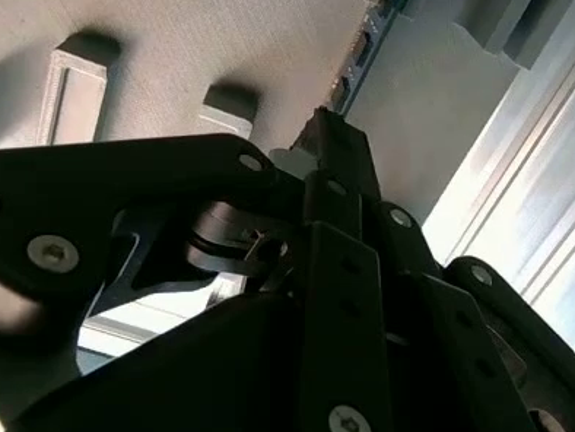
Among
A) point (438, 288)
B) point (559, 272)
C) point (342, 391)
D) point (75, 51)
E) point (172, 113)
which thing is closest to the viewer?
point (342, 391)

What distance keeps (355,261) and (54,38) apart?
0.443ft

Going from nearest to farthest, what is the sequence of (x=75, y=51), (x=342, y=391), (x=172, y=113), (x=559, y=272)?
(x=342, y=391) < (x=75, y=51) < (x=172, y=113) < (x=559, y=272)

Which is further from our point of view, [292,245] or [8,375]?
[292,245]

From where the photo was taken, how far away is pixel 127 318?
0.256 metres

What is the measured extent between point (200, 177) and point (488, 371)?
59mm

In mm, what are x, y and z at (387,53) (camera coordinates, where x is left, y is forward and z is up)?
(-32, 180, 51)

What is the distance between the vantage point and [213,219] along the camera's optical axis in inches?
4.36

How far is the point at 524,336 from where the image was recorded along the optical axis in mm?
110

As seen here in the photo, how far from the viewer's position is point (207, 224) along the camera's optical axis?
11.1cm

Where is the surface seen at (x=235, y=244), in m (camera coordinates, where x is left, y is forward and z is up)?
(0.010, 0.115, -0.006)

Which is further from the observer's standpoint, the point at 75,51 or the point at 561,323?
the point at 561,323

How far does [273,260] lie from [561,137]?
0.133 m

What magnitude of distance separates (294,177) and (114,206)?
0.051 metres

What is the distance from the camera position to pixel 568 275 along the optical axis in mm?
230

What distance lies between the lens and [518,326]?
11.3 cm

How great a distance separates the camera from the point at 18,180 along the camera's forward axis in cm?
8.6

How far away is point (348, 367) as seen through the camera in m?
0.077

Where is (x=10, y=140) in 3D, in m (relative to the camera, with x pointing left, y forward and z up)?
(0.098, 0.203, 0.027)

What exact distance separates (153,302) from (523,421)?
0.630ft

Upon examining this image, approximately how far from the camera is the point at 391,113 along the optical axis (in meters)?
0.191

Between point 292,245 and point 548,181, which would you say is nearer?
point 292,245

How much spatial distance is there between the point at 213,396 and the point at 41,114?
0.142m
